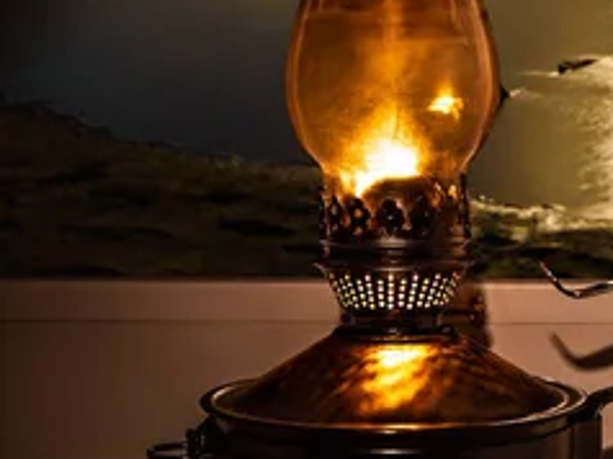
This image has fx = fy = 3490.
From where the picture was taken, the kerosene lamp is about 124 cm away.
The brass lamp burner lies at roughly 123 cm from the camera.
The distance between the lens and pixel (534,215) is 138 cm.
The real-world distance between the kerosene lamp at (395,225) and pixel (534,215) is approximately 16 cm.
